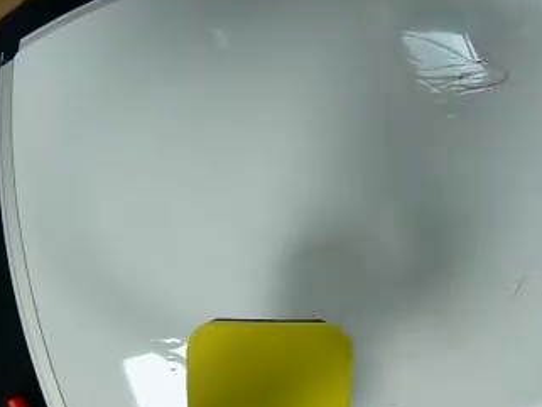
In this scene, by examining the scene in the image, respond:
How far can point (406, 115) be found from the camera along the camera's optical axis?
22.2cm

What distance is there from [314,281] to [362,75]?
14.2cm

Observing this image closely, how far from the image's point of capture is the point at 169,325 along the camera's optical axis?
0.198 metres

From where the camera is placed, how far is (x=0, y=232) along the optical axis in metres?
0.215

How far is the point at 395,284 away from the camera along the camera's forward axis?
201mm

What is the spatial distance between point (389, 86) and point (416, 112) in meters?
0.025

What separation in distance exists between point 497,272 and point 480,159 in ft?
0.255

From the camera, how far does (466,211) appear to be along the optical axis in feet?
0.686

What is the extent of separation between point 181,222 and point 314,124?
0.102m

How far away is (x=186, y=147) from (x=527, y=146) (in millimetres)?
245

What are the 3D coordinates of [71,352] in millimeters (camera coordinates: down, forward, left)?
(92, 196, 135)

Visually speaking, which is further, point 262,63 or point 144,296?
point 262,63

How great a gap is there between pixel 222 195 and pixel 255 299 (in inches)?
2.58

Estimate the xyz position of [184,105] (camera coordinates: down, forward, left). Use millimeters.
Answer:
(-67, 226, 55)

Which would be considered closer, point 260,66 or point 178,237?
point 178,237

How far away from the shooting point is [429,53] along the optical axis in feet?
0.764

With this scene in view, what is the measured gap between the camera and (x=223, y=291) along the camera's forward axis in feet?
0.662

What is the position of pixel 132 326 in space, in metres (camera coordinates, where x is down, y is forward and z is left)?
(0.073, 0.199, 0.086)

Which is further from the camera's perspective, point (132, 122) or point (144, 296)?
point (132, 122)

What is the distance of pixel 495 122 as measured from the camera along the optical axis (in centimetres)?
22.2

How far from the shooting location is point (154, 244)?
0.208m
